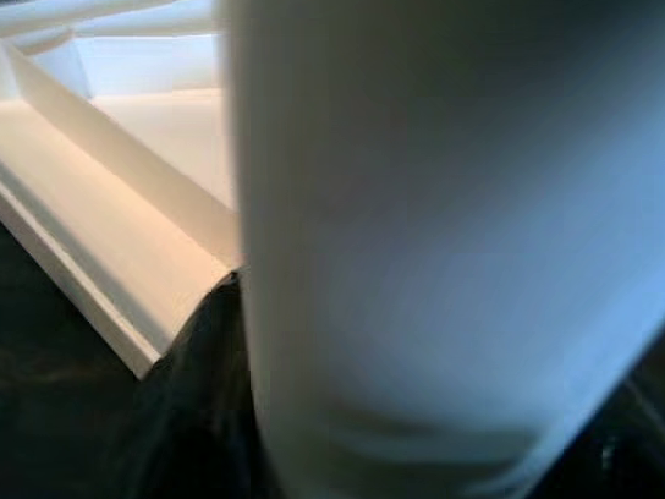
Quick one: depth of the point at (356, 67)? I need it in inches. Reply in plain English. Looking through the camera, the point at (356, 67) is about 2.1 inches away.
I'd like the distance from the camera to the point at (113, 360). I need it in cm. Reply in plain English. The depth of the point at (113, 360) is 15.6 centimeters.
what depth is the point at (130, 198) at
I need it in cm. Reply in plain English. The point at (130, 198) lies at roughly 21.1 centimeters from the camera.
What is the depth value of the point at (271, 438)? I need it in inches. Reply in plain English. Measured from the camera, the point at (271, 438) is 2.5 inches away.
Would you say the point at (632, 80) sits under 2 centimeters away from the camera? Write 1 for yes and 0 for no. 0
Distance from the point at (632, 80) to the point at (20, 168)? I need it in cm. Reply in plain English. The segment joining the point at (20, 168) and the point at (632, 80) has a length of 24.5 centimeters.
